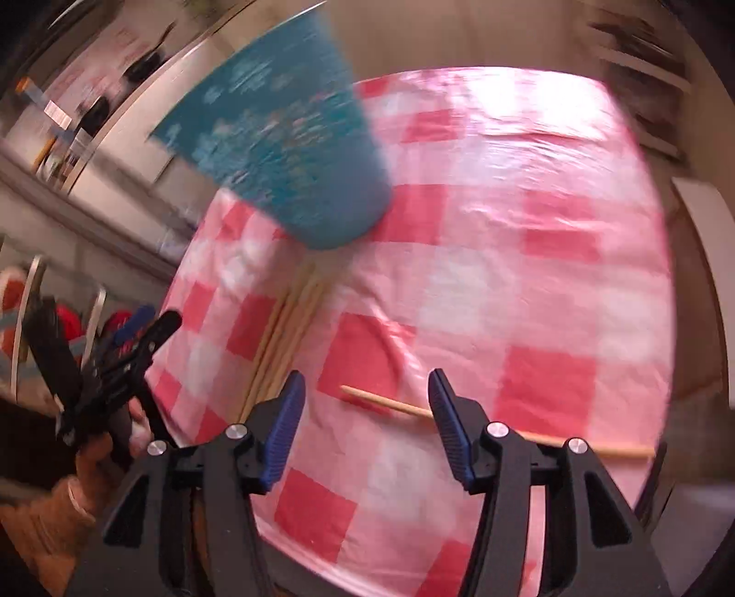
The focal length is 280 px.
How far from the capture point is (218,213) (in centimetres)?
35.5

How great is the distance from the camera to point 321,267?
0.764 feet

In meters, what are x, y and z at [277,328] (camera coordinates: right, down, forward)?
(-0.075, 0.018, 0.228)

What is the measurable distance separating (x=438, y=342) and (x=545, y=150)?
0.632 ft

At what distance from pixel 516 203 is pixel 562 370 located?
4.86 inches

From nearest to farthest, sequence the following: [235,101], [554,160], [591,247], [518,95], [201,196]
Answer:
[235,101] < [591,247] < [554,160] < [518,95] < [201,196]

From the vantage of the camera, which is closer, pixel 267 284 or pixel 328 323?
pixel 328 323

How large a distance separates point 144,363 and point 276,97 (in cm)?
20.5

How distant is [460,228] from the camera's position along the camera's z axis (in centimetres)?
19.2

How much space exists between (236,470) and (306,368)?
0.142 m

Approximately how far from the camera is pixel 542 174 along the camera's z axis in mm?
176

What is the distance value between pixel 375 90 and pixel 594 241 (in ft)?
1.139

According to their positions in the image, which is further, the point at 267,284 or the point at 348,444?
the point at 267,284

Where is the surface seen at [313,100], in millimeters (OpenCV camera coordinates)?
(-32, -125, 135)

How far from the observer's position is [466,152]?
0.705 feet

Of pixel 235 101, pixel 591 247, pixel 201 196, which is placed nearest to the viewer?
pixel 235 101

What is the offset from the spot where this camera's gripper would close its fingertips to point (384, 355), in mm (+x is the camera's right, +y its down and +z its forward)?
(10, -6, 52)

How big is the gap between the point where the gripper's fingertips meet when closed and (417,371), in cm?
4.9

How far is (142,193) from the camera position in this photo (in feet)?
1.641

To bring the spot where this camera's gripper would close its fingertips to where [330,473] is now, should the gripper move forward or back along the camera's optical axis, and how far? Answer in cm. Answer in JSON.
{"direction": "forward", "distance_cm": 3.4}

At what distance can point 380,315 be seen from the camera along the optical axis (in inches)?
7.61

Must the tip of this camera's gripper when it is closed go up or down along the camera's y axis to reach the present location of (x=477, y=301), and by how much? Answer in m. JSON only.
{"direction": "up", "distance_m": 0.040}

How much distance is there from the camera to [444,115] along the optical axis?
24.2cm

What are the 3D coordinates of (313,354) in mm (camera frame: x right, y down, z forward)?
(-40, 35, 205)

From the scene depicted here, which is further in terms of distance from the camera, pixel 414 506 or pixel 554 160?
pixel 554 160

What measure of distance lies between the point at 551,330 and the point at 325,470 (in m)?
0.168

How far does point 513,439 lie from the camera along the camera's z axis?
0.070 m
